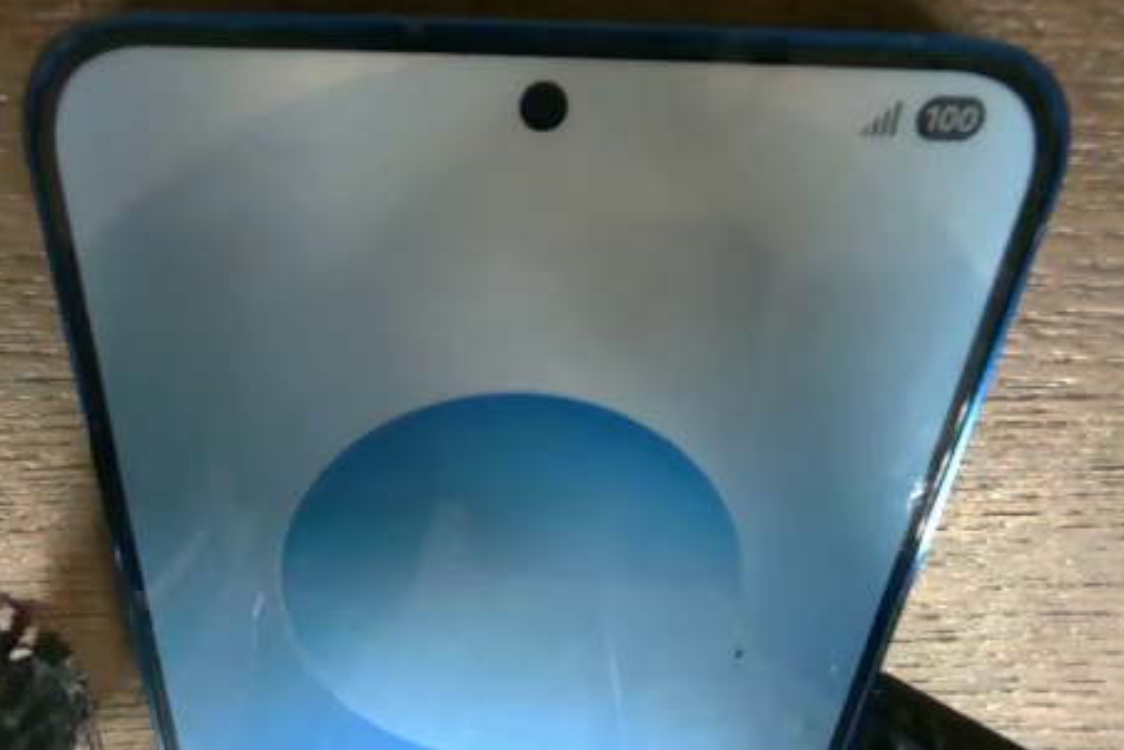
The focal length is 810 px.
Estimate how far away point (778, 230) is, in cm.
6.1
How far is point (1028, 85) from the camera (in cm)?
5.6
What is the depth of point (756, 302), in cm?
6.3
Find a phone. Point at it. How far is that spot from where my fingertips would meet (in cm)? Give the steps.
Where the fingertips would meet: at (461, 709), depth ≈ 9.5 cm
Phone: at (537, 295), depth ≈ 6.3 cm
Ahead = object depth - fingertip depth = 6.3 - 9.5 = -3.2 cm
Right of the fingertips ≈ 0.6 cm
Down from the fingertips ≈ -4.4 cm
Straight-line distance = sqrt(ahead^2 + right^2 + down^2) = sqrt((-3.2)^2 + 0.6^2 + (-4.4)^2) = 5.5 cm
